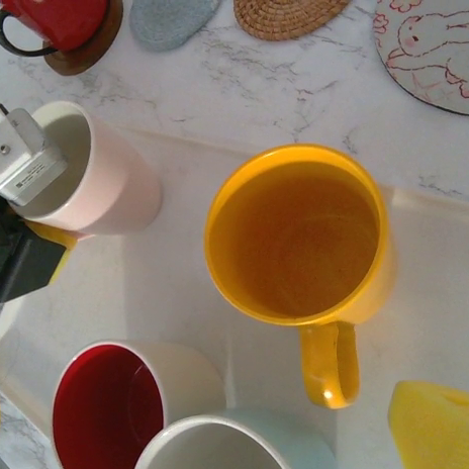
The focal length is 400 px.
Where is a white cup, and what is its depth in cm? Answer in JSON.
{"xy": [106, 192], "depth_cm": 25.7}
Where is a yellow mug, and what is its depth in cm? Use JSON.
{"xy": [299, 252], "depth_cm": 25.8}
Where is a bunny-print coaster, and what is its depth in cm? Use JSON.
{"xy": [448, 51], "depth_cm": 25.0}
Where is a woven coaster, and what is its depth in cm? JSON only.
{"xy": [266, 19], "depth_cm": 32.1}
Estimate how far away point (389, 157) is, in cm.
25.5
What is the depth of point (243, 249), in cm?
22.2
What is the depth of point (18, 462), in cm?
34.8
